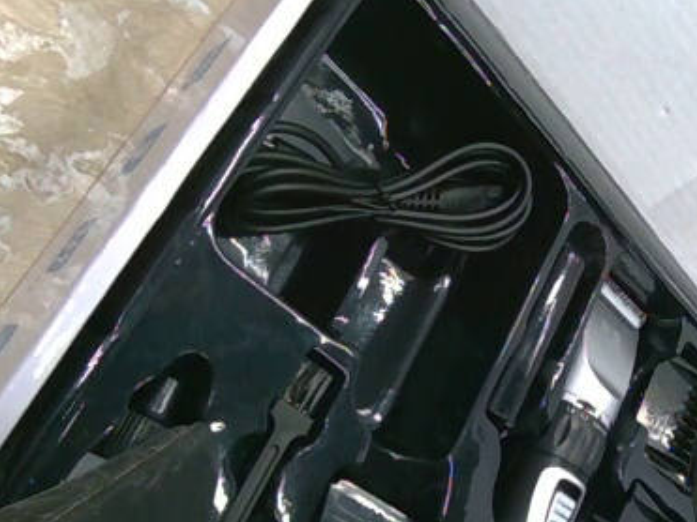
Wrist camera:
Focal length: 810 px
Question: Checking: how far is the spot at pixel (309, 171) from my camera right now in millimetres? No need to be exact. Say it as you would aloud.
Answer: Two hundred thirty-nine millimetres.

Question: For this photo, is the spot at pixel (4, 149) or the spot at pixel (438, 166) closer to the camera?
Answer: The spot at pixel (4, 149).

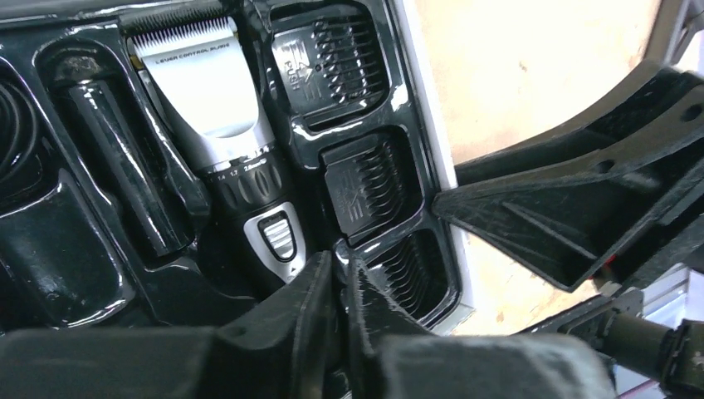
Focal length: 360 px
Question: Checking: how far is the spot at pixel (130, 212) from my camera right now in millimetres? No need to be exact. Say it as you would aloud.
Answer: One hundred thirty-five millimetres.

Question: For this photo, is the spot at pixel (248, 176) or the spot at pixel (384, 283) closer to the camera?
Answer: The spot at pixel (248, 176).

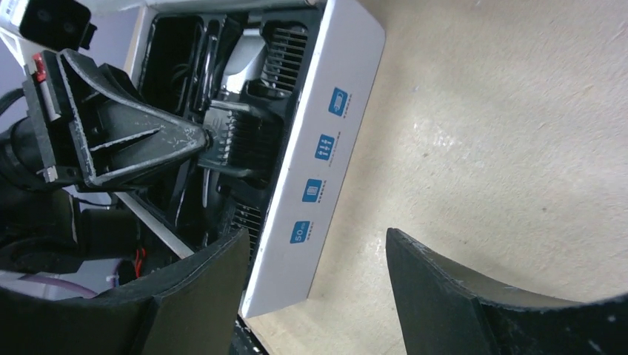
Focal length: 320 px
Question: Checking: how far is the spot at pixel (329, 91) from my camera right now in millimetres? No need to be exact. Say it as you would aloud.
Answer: One hundred ninety-three millimetres.

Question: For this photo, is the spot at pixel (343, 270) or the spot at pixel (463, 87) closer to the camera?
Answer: The spot at pixel (463, 87).

